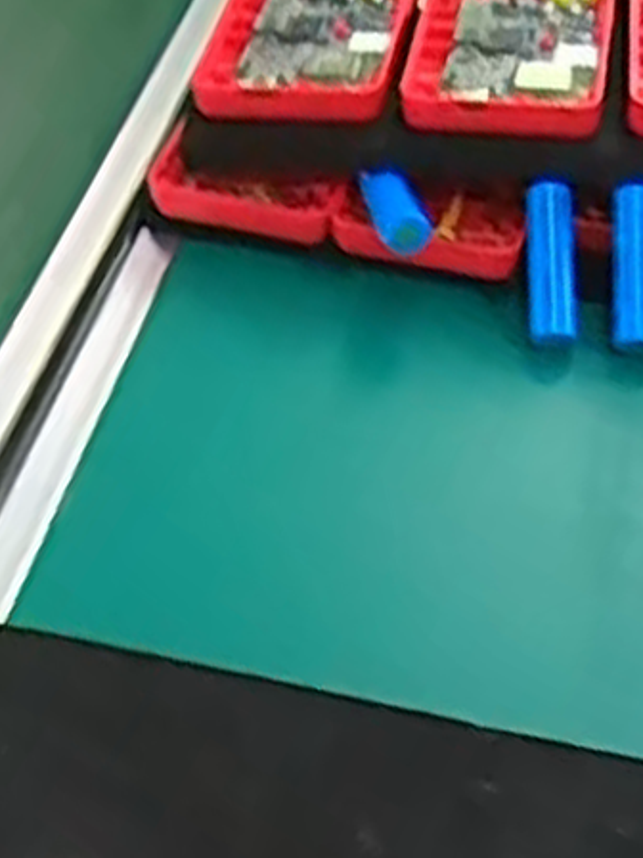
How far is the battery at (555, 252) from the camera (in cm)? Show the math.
Opposite edges: (549, 180), (554, 346)
True span: about 5.1 cm
Apparent span = sqrt((554 - 549)^2 + (346 - 180)^2) = 166 px
Focal length: about 1470 px
Distance = focal length * true span / apparent span = 1470 * 5.1 / 166 = 45.2 cm
